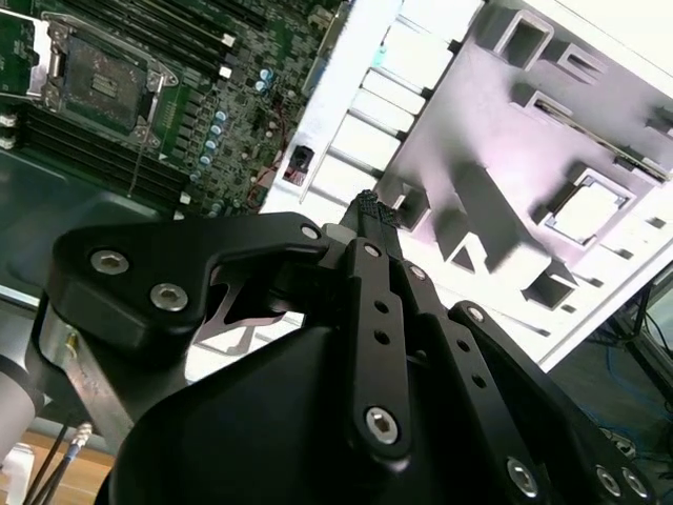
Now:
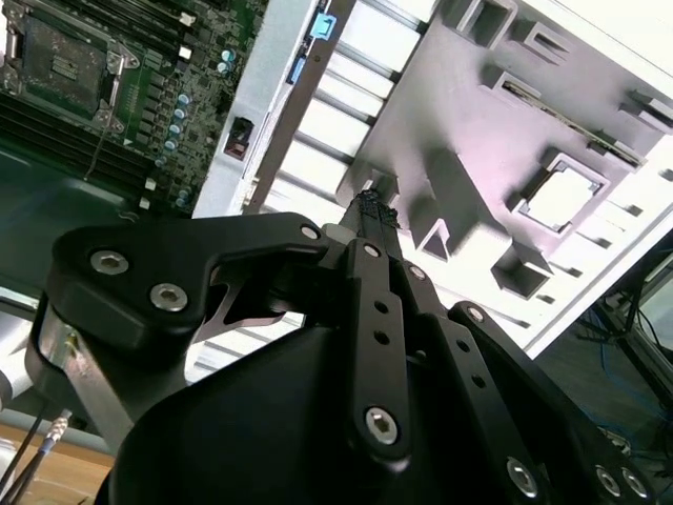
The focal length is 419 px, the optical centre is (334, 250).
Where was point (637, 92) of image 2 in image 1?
[664, 109]
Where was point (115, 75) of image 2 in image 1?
[154, 92]
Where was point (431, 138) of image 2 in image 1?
[460, 153]
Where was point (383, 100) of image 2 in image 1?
[414, 116]
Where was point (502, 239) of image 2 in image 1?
[542, 257]
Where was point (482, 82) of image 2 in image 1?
[512, 100]
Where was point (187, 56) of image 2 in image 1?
[227, 75]
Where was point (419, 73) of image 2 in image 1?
[450, 90]
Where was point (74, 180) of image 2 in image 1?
[108, 193]
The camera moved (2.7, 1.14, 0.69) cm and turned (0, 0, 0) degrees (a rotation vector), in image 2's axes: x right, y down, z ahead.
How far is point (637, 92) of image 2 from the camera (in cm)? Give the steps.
Same point in image 1: (664, 109)
Lens distortion: small
With the camera's turn undone = (664, 109) rotated by (0, 0, 0) degrees = (664, 109)
Parallax in x = 664 - 637 = 27 px
Pixels from centre = 664 - 334 = 330 px
Depth = (focal length × move right - pixels from centre × move ahead) / parallax = (419 × 2.7 - 330 × 0.69) / 27 = (1131.3 - 227.7) / 27 = 903.6 / 27 = 33.5 cm
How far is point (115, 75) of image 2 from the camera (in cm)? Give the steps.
Same point in image 1: (154, 92)
Lens distortion: small
With the camera's turn undone = (154, 92) rotated by (0, 0, 0) degrees = (154, 92)
Parallax in x = 154 - 115 = 39 px
Pixels from centre = 154 - 334 = -180 px
Depth = (focal length × move right - pixels from centre × move ahead) / parallax = (419 × 2.7 - (-180) × 0.69) / 39 = (1131.3 - (-124.2)) / 39 = 1255.5 / 39 = 32.2 cm
